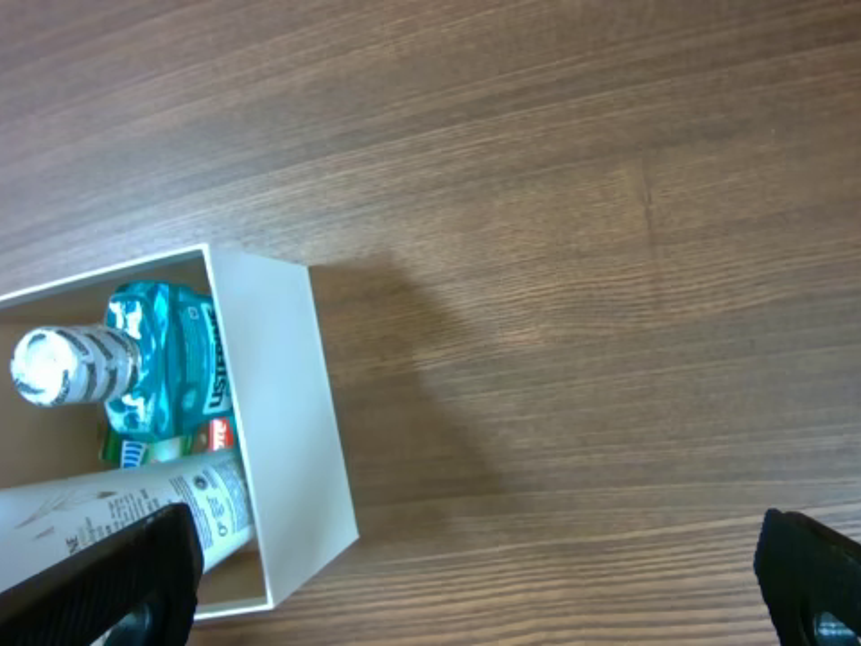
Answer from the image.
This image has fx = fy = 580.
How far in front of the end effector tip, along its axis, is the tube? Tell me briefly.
The along-axis distance from the fingertips to the tube works out to 8.2 cm.

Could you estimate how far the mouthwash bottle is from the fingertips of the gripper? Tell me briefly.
From the fingertips, the distance to the mouthwash bottle comes to 22.2 cm.

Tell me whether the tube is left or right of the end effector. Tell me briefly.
Aligning the TCP with the tube requires a shift to the left.

